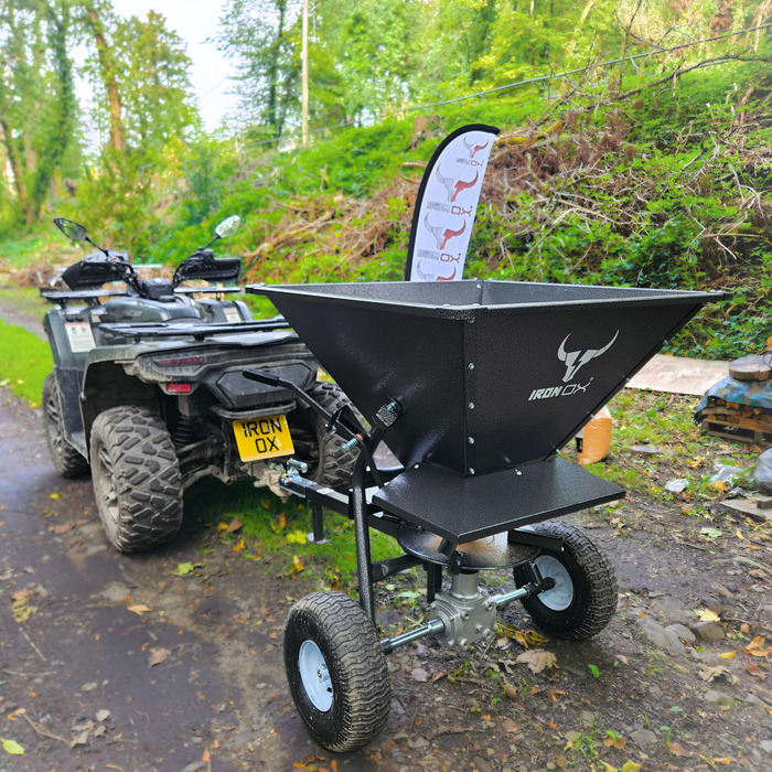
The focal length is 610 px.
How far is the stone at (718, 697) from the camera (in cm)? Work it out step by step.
Endpoints: (704, 693), (732, 702)
Actual size: about 11.9 cm
Apparent size = sqrt((732 - 704)^2 + (702 - 693)^2) = 29 px
Distance = focal length * actual size / apparent size = 610 * 11.9 / 29 = 250.3 cm
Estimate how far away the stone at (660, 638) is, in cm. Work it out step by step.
Endpoints: (636, 620), (685, 652)
Actual size: about 28.0 cm
Apparent size = sqrt((685 - 636)^2 + (652 - 620)^2) = 59 px
Distance = focal length * actual size / apparent size = 610 * 28.0 / 59 = 289.5 cm
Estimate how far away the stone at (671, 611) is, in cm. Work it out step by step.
Endpoints: (656, 598), (688, 623)
Actual size: about 20.9 cm
Apparent size = sqrt((688 - 656)^2 + (623 - 598)^2) = 41 px
Distance = focal length * actual size / apparent size = 610 * 20.9 / 41 = 311.0 cm
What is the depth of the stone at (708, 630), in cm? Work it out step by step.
Endpoints: (693, 632), (723, 630)
Actual size: about 14.9 cm
Apparent size = sqrt((723 - 693)^2 + (632 - 630)^2) = 30 px
Distance = focal length * actual size / apparent size = 610 * 14.9 / 30 = 303.0 cm
